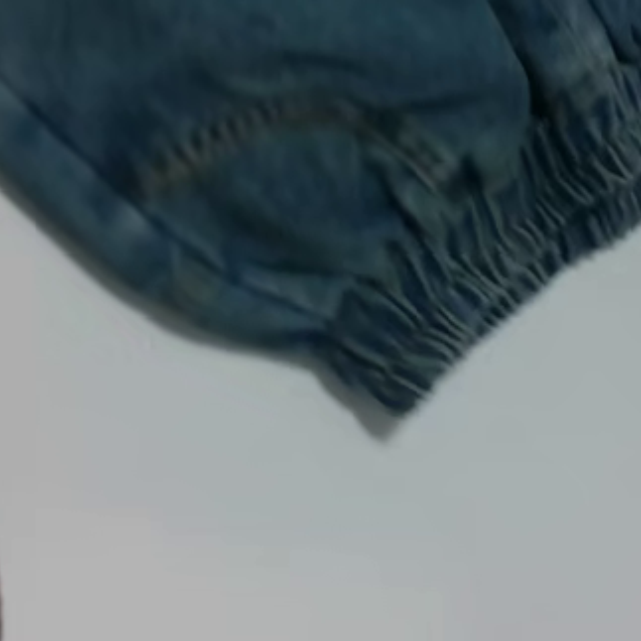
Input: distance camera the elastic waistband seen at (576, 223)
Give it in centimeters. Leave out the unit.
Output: 45.2
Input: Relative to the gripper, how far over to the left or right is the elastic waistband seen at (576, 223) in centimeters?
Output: right: 6.6
